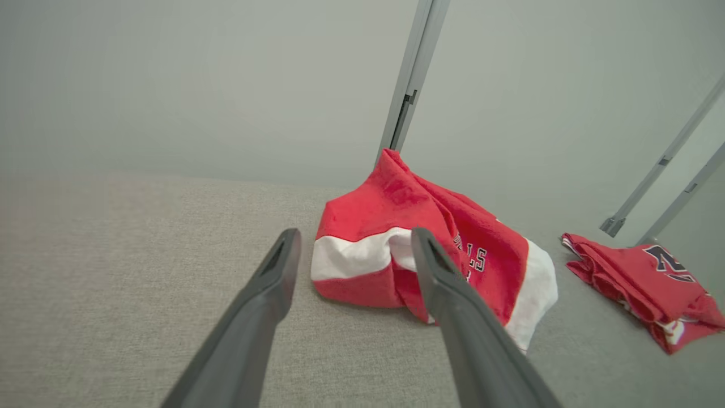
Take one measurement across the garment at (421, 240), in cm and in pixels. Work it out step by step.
Physical size: about 21.9 cm
Edge pixels: (323, 214), (554, 276)
Size in pixels = sqrt((554 - 323)^2 + (276 - 214)^2) = 239 px
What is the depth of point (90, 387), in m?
0.160
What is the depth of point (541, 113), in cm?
77.5
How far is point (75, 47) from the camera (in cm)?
47.9
